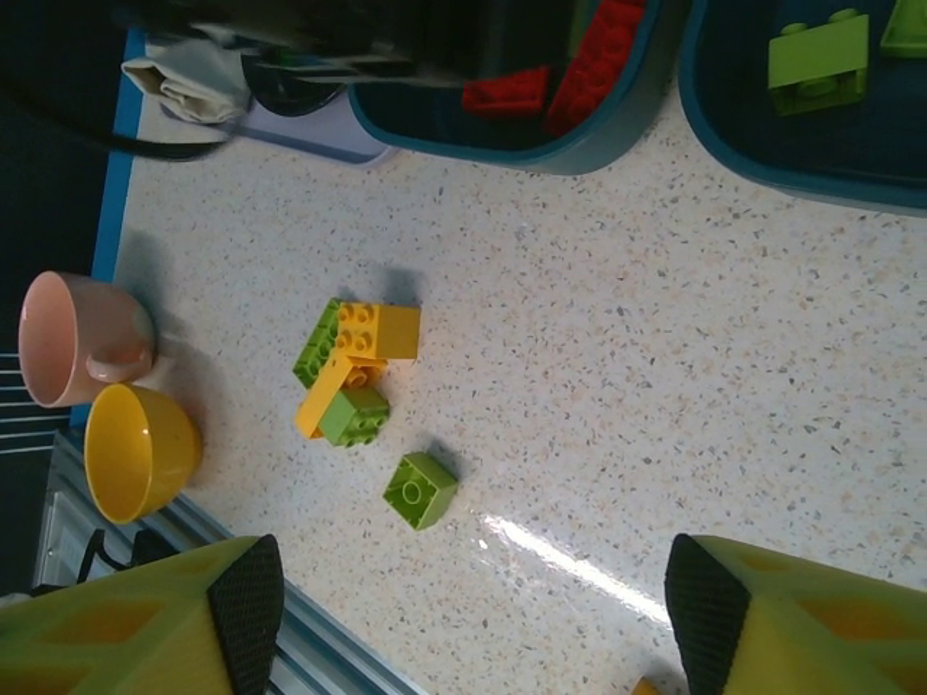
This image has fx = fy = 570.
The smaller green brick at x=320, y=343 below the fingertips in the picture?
no
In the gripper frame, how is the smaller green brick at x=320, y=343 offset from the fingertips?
left: 10.2 cm / down: 9.3 cm / forward: 28.2 cm
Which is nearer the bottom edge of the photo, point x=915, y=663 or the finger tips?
point x=915, y=663
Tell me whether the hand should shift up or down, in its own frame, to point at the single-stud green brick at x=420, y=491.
down
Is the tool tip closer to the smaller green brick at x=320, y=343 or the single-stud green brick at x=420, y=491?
the single-stud green brick
